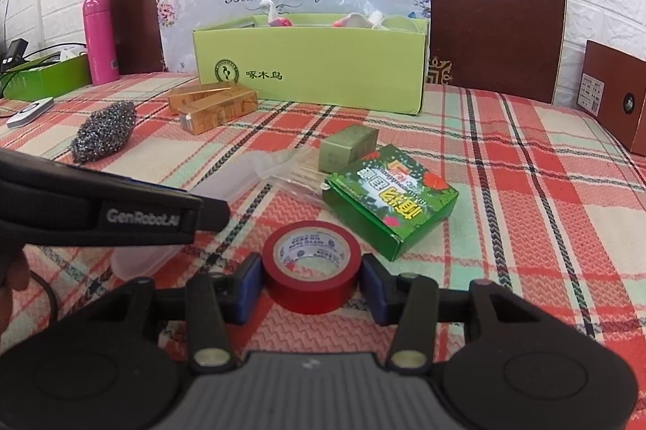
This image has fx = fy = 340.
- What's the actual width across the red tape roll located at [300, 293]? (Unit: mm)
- 38 millimetres
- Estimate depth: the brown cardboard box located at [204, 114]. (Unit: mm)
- 320 millimetres
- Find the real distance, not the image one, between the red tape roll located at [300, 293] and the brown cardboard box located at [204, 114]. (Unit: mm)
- 246 millimetres
